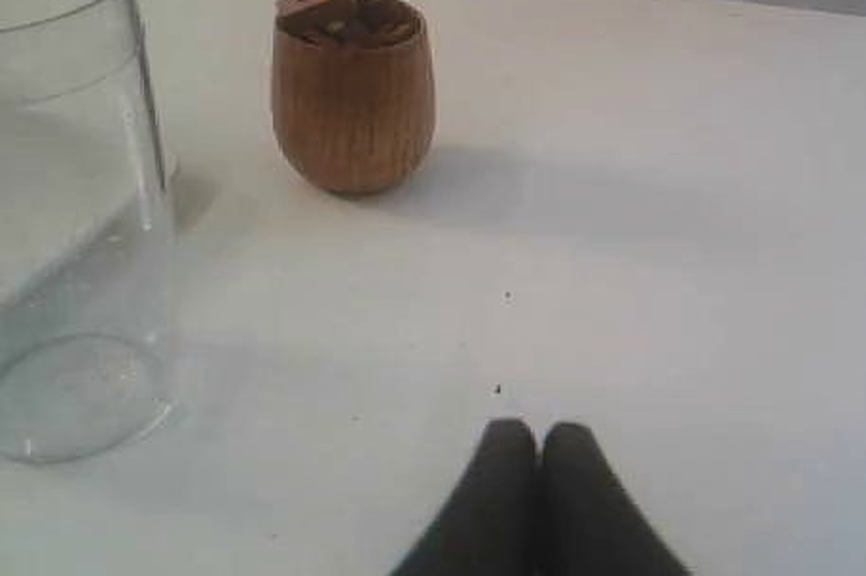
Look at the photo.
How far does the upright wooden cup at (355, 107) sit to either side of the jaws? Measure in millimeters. 73 mm to the left
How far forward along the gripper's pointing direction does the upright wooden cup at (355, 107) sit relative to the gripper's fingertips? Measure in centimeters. About 30.4 cm
